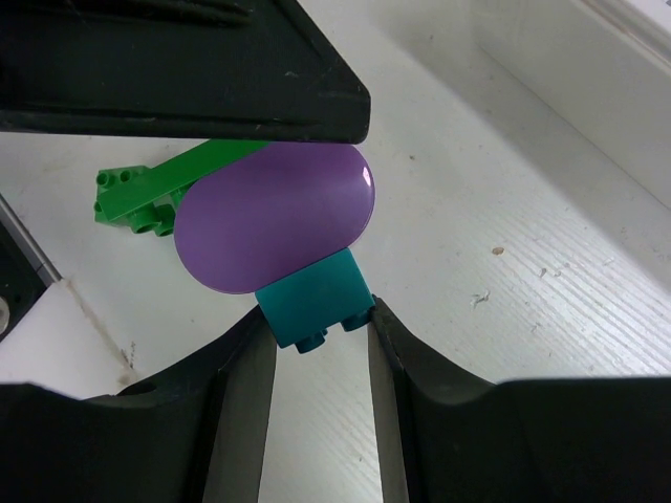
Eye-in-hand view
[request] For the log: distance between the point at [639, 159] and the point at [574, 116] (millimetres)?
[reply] I'd say 37 millimetres.
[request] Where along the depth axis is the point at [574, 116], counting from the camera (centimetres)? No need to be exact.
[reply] Approximately 21 centimetres.
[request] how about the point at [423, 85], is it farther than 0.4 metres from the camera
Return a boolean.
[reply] False
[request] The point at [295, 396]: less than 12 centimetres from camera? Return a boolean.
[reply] False
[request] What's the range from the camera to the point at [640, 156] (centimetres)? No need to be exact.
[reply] Depth: 19 centimetres.
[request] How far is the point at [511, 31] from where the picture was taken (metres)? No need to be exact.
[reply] That's 0.19 metres.
